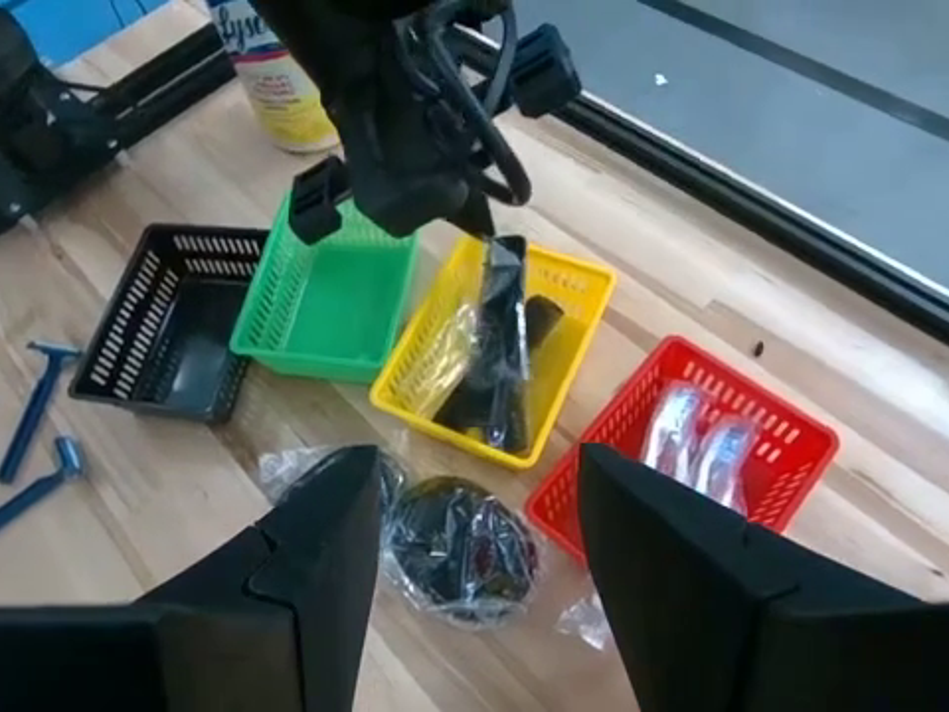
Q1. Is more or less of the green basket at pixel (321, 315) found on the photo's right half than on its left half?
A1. less

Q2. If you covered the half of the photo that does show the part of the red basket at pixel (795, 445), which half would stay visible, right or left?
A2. left

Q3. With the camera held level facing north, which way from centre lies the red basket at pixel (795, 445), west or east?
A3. east

